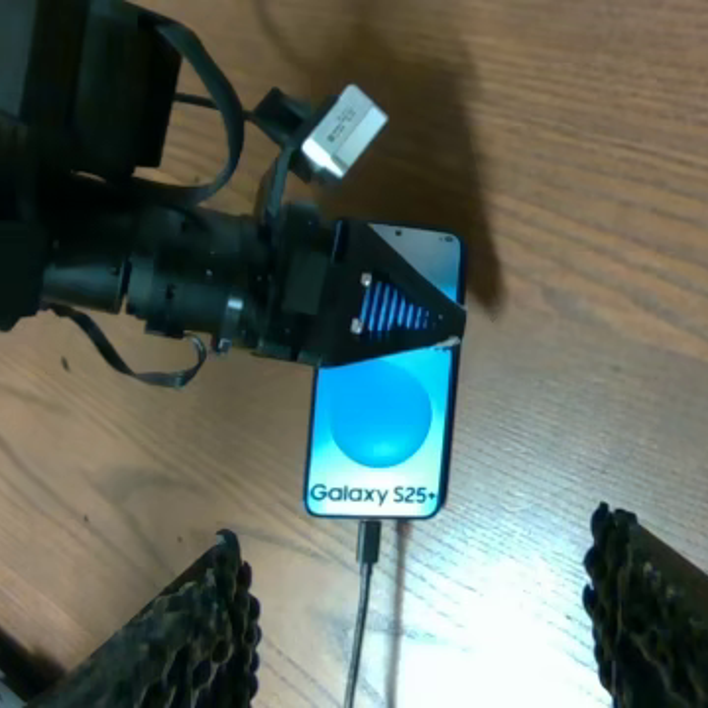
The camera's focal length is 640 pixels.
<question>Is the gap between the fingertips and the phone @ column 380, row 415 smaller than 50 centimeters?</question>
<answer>yes</answer>
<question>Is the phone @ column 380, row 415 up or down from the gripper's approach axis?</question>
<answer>down</answer>
